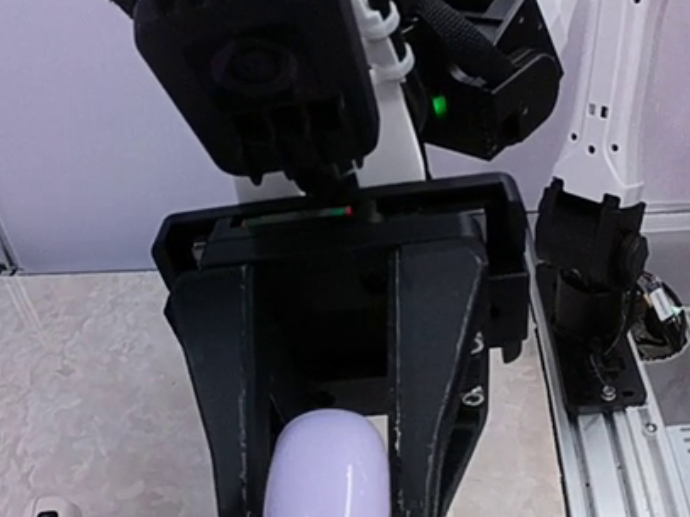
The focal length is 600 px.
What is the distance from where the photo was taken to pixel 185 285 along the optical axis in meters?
0.140

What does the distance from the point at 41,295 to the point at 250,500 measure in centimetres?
69.3

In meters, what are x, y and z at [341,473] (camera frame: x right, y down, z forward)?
(0.000, 0.033, 0.087)

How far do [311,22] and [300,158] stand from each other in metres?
0.035

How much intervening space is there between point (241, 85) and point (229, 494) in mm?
77

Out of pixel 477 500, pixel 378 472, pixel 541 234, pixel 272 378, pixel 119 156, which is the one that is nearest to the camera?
pixel 378 472

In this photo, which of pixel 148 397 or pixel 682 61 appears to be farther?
pixel 682 61

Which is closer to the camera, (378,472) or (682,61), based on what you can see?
(378,472)

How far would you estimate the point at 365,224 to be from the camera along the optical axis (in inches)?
5.66

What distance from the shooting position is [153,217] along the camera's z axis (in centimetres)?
75.9

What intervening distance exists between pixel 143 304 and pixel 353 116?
1.950ft

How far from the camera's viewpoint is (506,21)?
229 millimetres

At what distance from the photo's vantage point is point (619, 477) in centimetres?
39.6

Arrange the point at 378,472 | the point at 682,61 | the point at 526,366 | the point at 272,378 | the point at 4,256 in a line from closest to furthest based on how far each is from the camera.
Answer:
the point at 378,472
the point at 272,378
the point at 526,366
the point at 682,61
the point at 4,256

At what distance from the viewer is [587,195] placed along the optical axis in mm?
415

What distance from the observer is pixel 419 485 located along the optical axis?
4.04 inches

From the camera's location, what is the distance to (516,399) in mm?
473

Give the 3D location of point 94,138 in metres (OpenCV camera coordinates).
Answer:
(-0.316, -0.152, 0.702)

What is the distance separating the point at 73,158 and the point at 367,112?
71.8cm

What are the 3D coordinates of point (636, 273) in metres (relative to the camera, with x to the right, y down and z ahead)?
(0.228, 0.013, 0.432)

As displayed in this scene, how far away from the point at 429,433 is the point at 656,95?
635 mm

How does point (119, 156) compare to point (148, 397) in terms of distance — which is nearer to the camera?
point (148, 397)

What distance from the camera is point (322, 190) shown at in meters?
0.149
